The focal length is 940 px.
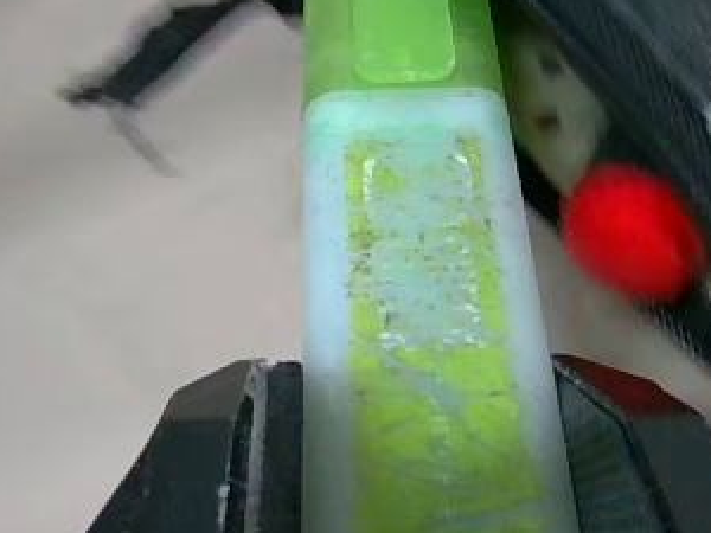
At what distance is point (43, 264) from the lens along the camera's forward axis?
0.194 m

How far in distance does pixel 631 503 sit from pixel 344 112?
5.4 cm

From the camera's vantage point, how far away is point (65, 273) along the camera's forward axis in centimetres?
19.1

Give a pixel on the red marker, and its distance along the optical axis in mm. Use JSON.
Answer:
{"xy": [626, 233], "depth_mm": 119}

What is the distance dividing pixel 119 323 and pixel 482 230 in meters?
0.104

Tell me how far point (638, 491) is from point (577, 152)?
0.213 feet

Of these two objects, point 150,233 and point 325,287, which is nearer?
point 325,287

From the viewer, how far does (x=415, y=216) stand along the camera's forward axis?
0.323 ft

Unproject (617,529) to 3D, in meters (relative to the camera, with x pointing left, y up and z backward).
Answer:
(-0.021, -0.021, -0.074)

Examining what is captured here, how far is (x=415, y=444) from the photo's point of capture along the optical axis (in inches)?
3.23

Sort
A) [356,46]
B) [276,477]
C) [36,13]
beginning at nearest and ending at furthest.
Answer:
[276,477]
[356,46]
[36,13]

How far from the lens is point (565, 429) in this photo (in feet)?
0.284

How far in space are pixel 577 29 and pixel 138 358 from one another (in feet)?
0.332

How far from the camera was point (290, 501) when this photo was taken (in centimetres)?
7.4

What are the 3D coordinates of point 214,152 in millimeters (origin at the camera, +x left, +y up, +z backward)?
(29, 24, -195)

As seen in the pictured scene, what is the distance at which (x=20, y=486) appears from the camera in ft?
0.559

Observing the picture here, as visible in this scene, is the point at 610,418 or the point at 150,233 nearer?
the point at 610,418

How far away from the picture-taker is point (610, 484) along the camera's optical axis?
77 millimetres
